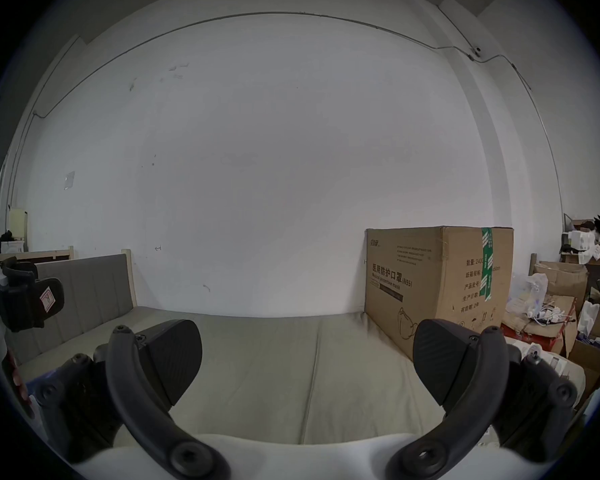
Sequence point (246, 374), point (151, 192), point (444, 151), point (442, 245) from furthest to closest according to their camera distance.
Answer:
1. point (444, 151)
2. point (151, 192)
3. point (246, 374)
4. point (442, 245)

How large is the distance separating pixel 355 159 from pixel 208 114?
98.9 cm

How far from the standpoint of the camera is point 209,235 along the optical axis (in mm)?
1005

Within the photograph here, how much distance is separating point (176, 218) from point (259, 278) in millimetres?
612

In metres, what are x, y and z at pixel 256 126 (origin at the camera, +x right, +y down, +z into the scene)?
(-0.265, -0.678, 1.001)

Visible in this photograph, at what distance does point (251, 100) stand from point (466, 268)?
4.641ft

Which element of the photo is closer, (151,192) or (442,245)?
(442,245)

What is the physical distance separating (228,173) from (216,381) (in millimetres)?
997

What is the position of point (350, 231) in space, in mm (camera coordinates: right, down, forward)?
(287, -48, 1065)

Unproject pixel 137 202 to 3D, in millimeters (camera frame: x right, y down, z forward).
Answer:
(-1078, -233, 953)

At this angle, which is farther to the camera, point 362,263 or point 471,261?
point 362,263

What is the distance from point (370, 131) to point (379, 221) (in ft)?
1.941

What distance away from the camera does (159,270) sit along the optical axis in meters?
0.982

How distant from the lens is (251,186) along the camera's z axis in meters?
1.015

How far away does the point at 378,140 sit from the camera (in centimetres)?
104.8

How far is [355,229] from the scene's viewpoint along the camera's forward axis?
1066mm

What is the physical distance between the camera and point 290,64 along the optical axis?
3.255 ft

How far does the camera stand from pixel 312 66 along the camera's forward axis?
3.284 ft

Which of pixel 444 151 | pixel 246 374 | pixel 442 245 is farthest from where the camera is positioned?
pixel 444 151

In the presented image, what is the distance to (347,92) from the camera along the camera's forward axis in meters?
1.022

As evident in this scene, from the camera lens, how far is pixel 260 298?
103.5cm

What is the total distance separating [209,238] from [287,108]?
0.914 m

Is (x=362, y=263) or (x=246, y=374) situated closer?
(x=246, y=374)
